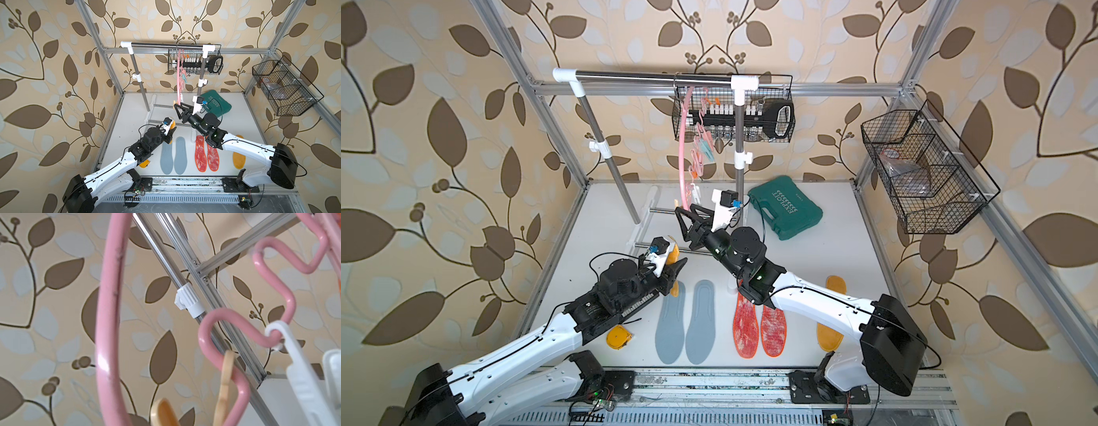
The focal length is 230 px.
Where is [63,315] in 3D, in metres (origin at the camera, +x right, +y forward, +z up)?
(-0.261, 0.606, 0.008)

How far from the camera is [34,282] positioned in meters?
0.59

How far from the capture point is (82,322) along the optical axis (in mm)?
620

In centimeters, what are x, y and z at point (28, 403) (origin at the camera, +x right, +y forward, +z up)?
(-31.4, 55.1, -17.8)

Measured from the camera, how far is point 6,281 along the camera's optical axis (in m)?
0.57

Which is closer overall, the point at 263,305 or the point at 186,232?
the point at 263,305

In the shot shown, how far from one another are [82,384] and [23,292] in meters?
0.24

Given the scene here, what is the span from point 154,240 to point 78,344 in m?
0.37

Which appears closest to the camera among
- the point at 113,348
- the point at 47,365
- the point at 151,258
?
the point at 113,348

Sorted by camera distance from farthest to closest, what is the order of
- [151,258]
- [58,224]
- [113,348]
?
[151,258] → [58,224] → [113,348]

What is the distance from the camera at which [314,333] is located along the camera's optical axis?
0.55m

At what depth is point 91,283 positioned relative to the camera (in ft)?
2.11

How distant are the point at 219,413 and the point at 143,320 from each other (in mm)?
595

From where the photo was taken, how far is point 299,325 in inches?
22.65

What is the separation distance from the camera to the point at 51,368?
0.58 meters

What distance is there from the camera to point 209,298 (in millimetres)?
773

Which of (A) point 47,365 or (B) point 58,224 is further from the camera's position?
(B) point 58,224

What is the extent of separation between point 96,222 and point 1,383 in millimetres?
436

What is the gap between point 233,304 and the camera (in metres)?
0.74

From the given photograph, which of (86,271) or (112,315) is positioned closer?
(112,315)

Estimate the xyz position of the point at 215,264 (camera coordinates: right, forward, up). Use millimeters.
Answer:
(140, 681, 154)

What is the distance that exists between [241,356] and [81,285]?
0.55m

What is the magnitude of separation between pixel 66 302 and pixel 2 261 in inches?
5.84
